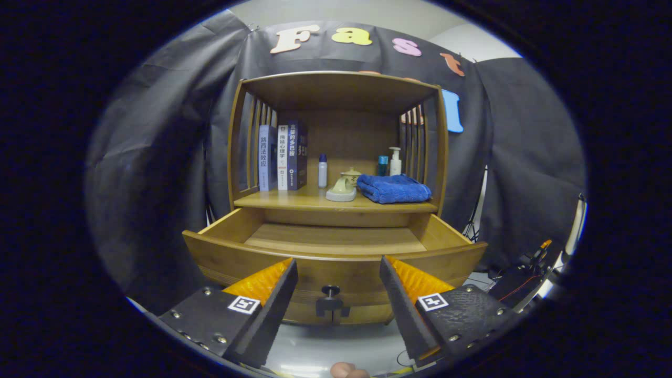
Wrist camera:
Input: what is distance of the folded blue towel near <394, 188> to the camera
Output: around 41.1 centimeters
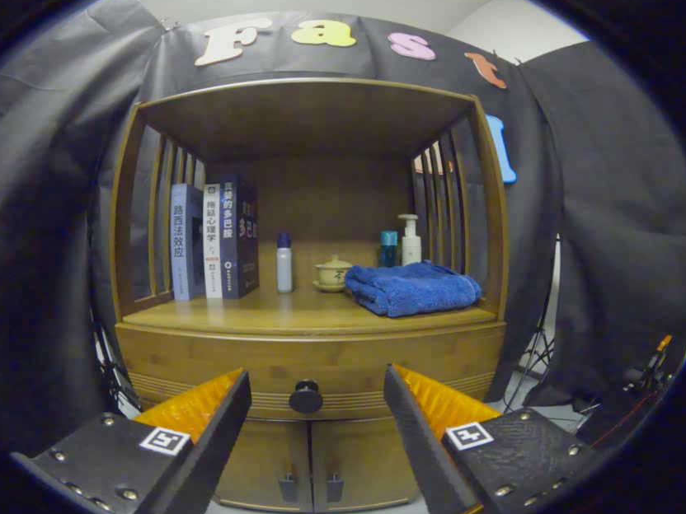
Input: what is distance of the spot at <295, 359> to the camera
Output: around 28.0 centimeters
